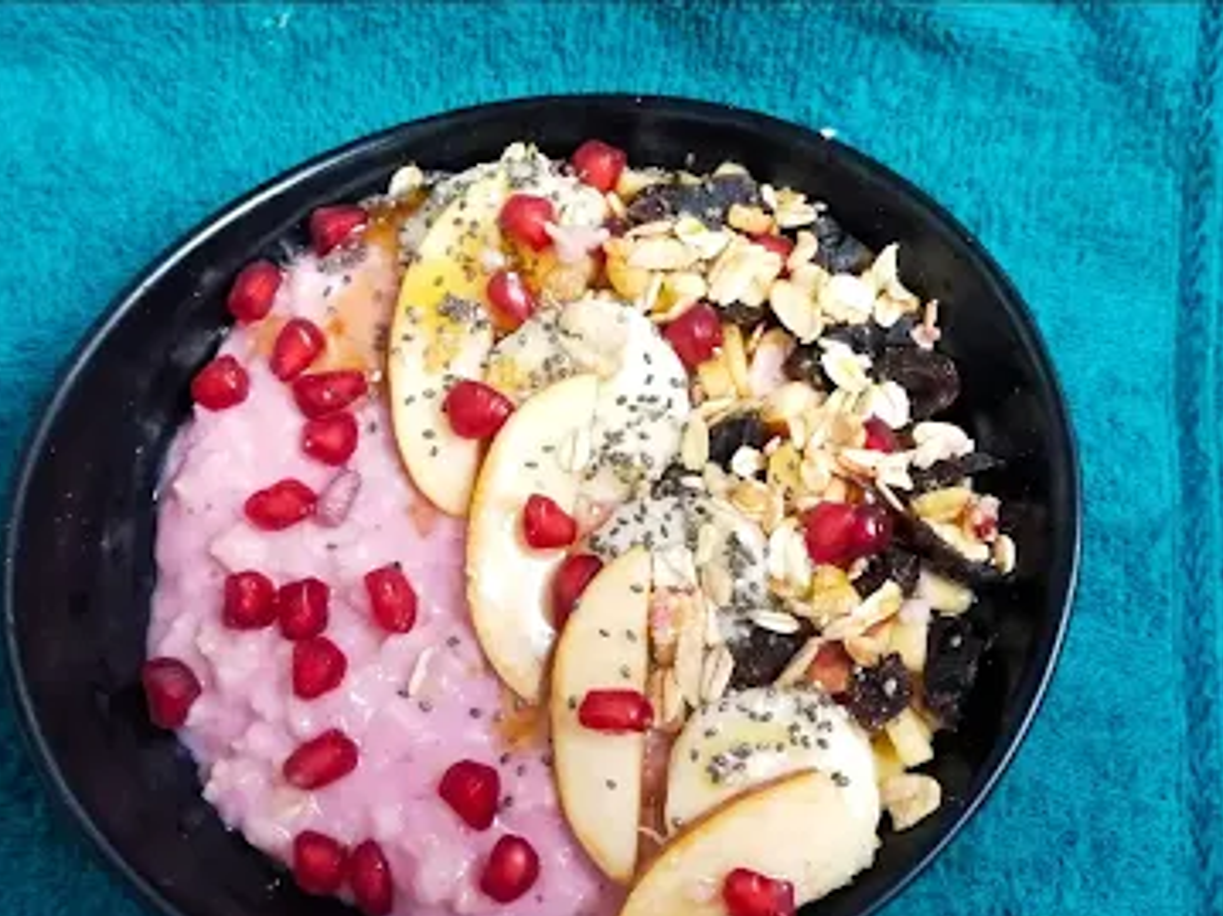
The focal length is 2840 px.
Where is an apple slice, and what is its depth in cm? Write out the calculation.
Location: (444, 342)
Opposite edges: (424, 495), (471, 182)
Size in the image = √((471 − 424)² + (495 − 182)²) = 317 px
True size ≈ 5.2 cm
Distance from the camera = focal length × true size / size in the image = 2840 × 5.2 / 317 = 46.6 cm
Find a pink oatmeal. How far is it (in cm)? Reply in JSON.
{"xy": [383, 679], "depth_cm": 44.9}
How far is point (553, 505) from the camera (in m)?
0.449
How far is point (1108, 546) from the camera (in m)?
0.505
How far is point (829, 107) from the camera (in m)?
0.542
